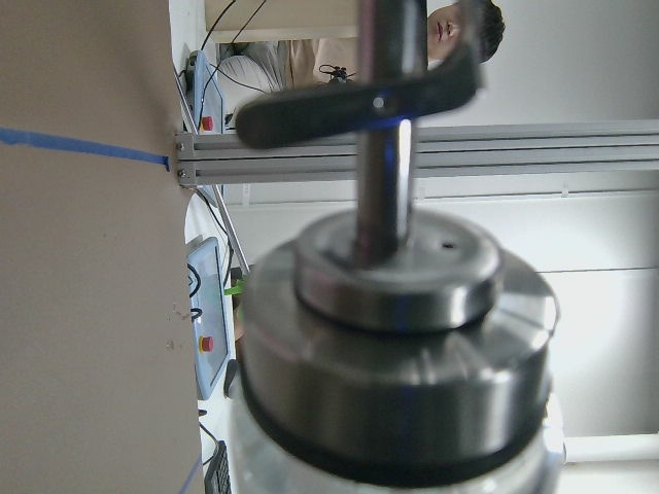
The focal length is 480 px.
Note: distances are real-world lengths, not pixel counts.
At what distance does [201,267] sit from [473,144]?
597 millimetres

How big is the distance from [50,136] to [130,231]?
14.0 cm

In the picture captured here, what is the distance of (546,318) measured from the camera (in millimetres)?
139

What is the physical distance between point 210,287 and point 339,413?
934 mm

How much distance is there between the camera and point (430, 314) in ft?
0.410

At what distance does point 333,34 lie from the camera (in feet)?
4.012

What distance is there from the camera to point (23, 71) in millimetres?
309

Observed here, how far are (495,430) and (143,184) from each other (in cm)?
45.7

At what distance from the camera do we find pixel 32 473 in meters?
0.305

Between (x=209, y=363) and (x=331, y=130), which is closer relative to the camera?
(x=331, y=130)

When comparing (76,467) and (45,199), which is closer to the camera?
(45,199)

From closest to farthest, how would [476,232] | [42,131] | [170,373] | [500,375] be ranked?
[500,375]
[476,232]
[42,131]
[170,373]

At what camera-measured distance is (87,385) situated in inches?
14.76

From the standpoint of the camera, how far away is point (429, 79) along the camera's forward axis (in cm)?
12.6

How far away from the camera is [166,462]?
1.753 feet

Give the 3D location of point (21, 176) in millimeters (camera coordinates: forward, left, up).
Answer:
(304, 199, 44)

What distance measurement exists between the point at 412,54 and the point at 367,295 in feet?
0.216

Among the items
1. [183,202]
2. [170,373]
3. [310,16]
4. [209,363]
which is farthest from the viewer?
[310,16]

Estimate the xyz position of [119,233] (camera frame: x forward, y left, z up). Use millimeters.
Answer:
(440, 195, 11)

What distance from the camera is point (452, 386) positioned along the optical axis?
11.7cm

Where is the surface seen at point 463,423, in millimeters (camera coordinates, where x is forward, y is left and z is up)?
(119, -33, -45)

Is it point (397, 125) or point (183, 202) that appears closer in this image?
point (397, 125)

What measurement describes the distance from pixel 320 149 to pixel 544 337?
0.480 m
